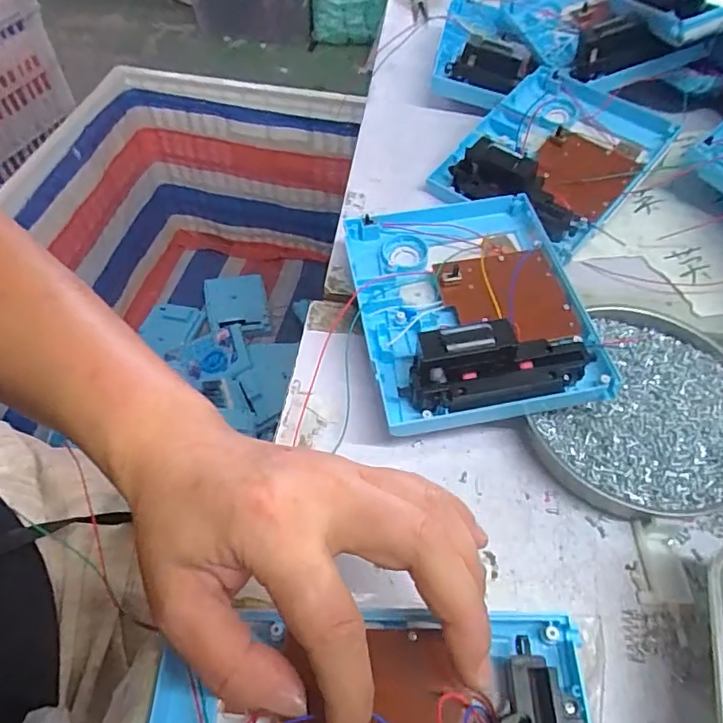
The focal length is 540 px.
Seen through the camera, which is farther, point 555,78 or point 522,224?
point 555,78

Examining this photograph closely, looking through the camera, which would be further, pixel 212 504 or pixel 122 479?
pixel 122 479

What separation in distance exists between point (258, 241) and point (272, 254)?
4.4 centimetres

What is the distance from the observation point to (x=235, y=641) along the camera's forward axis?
0.182m

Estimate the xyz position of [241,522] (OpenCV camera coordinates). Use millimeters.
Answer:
(-39, 53, 178)

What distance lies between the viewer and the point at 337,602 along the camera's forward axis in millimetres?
171

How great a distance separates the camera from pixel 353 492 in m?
0.190

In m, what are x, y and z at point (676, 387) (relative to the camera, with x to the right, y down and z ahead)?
(0.191, 0.016, 0.328)

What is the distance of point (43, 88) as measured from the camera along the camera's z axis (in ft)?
4.620

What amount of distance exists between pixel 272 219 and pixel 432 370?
3.426ft

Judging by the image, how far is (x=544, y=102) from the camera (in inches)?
18.56

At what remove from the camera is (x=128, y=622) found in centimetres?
32.8

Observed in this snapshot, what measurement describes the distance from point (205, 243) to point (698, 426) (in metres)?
1.235

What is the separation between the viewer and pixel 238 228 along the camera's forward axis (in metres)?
1.306

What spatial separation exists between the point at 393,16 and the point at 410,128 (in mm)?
240

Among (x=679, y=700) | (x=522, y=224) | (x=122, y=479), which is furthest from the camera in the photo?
(x=522, y=224)

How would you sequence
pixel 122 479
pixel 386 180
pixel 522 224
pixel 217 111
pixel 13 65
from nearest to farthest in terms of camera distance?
pixel 122 479 → pixel 522 224 → pixel 386 180 → pixel 217 111 → pixel 13 65

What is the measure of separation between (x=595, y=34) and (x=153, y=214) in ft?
3.580

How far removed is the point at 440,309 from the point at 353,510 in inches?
7.09

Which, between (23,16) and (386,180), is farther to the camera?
(23,16)

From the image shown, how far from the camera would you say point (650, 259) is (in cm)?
40.4

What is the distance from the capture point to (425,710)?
20.1 cm

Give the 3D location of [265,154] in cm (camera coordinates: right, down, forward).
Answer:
(-19.7, -42.5, 111.3)
